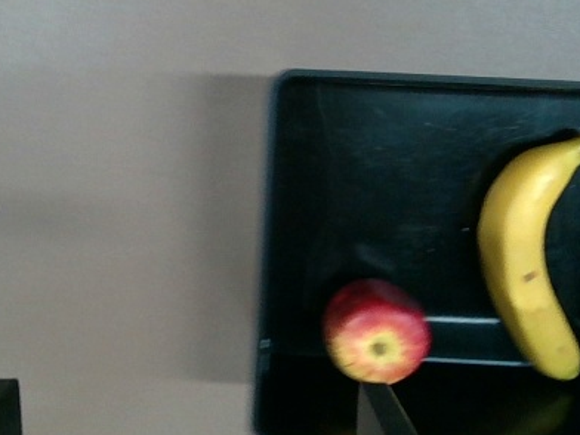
Prompt: To slide the apple horizontally in the image until it touches the banana, which way does the apple move, right or left?
Response: Right

Prompt: Assuming x increases rightward, does the banana have a smaller x-coordinate than the image's centre pixel?
Response: No

Prompt: If a tag for the gripper must sit beside it facing the apple, should it go on the gripper's left or right side?
Response: Right

